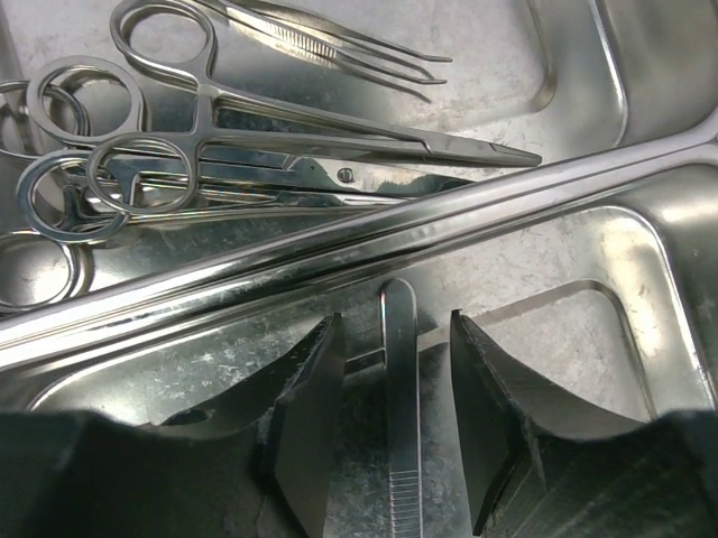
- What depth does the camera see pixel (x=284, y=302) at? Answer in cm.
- 15.6 cm
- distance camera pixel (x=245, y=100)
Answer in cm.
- 15.4 cm
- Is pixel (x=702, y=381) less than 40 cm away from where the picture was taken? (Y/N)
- Y
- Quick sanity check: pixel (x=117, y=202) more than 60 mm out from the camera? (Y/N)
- Y
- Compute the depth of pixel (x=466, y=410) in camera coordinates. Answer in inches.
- 4.4 in
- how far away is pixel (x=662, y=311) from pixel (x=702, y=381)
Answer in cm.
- 3.2 cm
